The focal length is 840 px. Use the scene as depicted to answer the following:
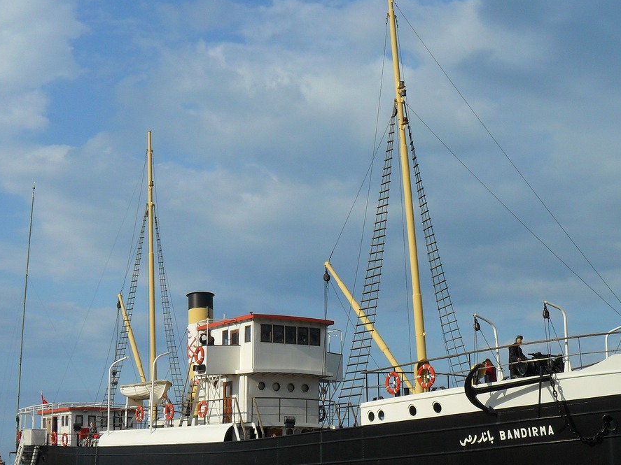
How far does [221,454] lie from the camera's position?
27.0m

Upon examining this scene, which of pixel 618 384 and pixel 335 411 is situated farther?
pixel 335 411

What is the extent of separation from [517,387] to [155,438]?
16930mm

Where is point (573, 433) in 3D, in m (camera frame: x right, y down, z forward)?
(5.61, 4.29, 17.59)

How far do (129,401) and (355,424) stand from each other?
19666mm

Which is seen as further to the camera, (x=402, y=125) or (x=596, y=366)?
(x=402, y=125)

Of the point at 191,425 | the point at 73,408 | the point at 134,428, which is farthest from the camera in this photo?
the point at 73,408

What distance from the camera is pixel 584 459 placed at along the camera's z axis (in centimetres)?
1738

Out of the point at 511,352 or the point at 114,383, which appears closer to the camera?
the point at 511,352

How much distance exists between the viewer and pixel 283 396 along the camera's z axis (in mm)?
29367

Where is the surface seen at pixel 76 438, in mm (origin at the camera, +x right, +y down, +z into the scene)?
(-12042, 10649, 42844)

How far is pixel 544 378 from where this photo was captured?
1806cm

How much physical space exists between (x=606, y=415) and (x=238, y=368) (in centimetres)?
1476

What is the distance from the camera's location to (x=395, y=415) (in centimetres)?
2125

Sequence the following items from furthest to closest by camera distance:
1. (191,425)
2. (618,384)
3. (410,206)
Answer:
1. (191,425)
2. (410,206)
3. (618,384)

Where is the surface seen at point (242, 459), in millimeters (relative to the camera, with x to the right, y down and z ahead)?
(-2132, 7127, 26014)

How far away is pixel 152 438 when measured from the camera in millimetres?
31562

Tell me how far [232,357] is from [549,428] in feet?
44.9

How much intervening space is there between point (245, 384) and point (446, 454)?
35.6 feet

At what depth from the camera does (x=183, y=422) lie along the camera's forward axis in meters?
31.1

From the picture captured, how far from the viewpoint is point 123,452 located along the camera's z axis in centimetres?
3322

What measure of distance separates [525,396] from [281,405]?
12333mm

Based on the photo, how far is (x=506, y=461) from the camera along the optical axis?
1857cm
